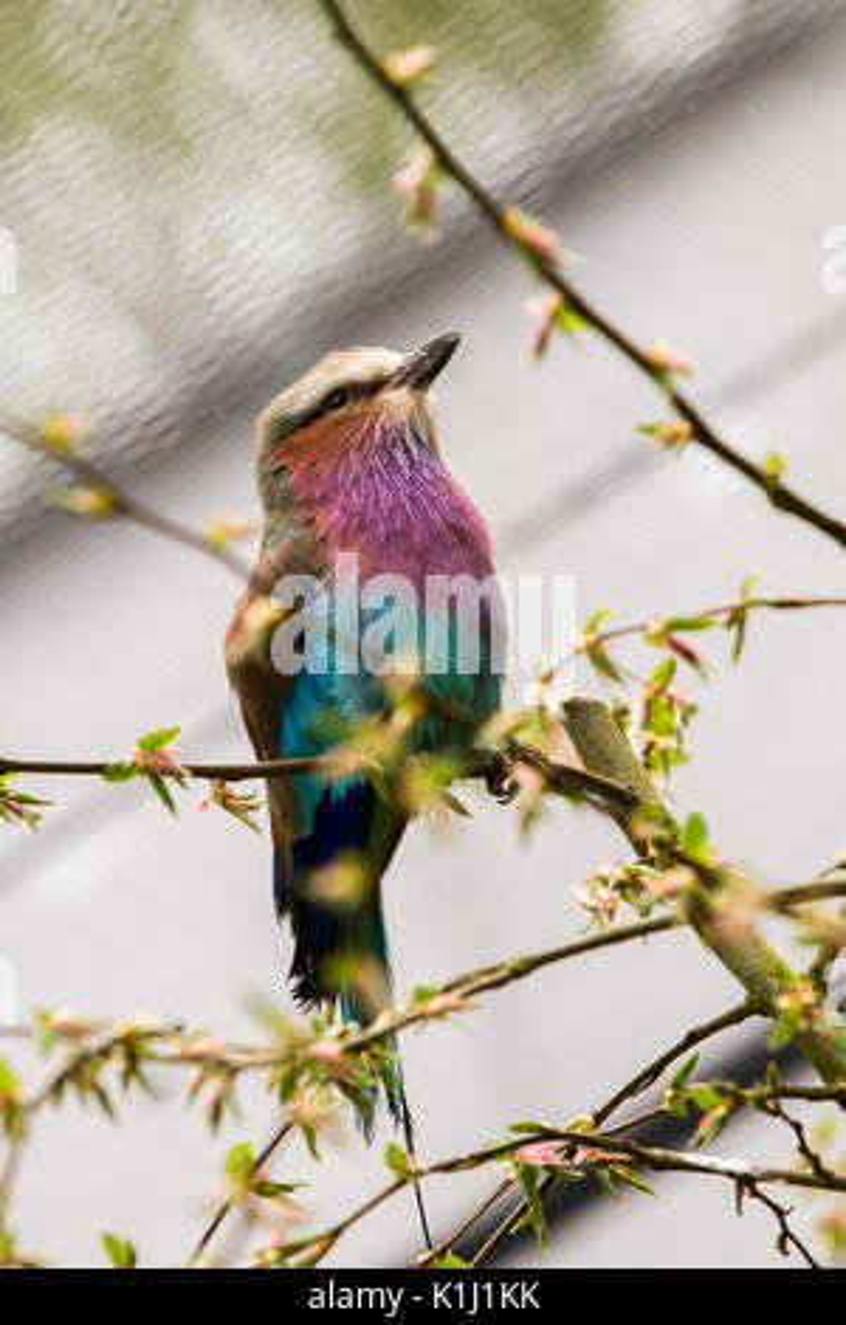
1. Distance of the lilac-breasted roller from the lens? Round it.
1.0 m
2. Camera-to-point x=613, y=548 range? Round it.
1.4 m
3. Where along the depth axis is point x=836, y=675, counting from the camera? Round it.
1.3 m
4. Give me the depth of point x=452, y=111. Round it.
1.3 m
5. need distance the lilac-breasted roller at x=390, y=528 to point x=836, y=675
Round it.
0.4 m
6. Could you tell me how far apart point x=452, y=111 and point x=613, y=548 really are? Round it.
0.2 m
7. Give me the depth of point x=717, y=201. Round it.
1.4 m
